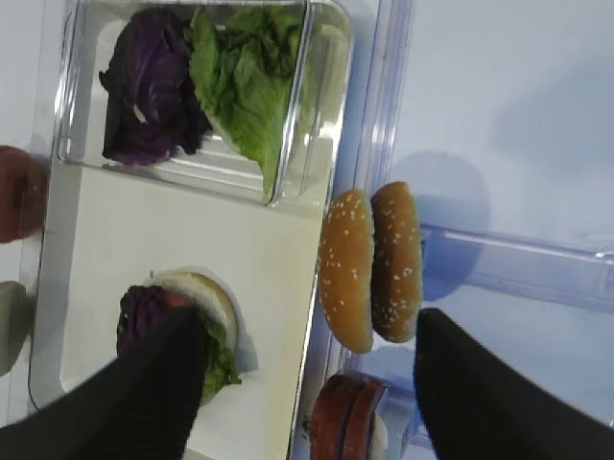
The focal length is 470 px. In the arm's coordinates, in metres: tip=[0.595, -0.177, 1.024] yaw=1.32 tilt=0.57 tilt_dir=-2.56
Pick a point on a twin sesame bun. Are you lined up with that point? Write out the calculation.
Twin sesame bun: at (361, 302)
Where the gripper would land: (410, 283)
Offset right in the image ~ -0.018 m
Offset up in the image ~ -0.007 m
Image right, in the arm's axes = (cos(yaw), sin(yaw)) = (cos(1.32), sin(1.32)) = (0.248, 0.969)
Image up, in the arm's axes = (-sin(yaw), cos(yaw)) = (-0.969, 0.248)
Move = offset right * image right + offset up * image up = -0.018 * (0.248, 0.969) + (-0.007) * (-0.969, 0.248) = (0.002, -0.019) m
Goal = tip + move = (0.595, -0.177) + (0.002, -0.019) = (0.597, -0.196) m
Length of the move = sqrt(0.002**2 + (-0.019)**2) = 0.019 m
Lined up (within 0.02 m)? 0.019 < 0.02, so yes
